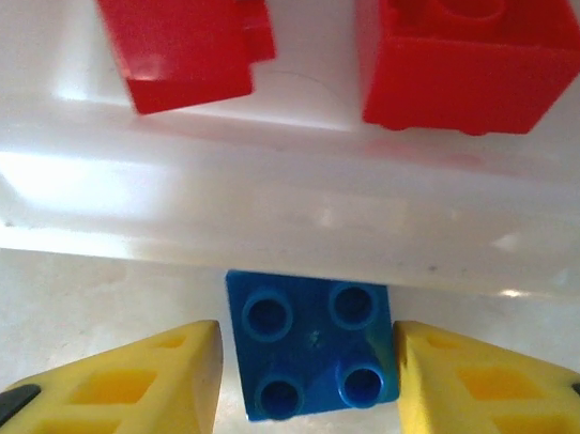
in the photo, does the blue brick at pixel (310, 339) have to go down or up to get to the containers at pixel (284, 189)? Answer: Up.
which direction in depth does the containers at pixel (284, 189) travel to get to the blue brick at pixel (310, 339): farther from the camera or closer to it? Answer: Farther.
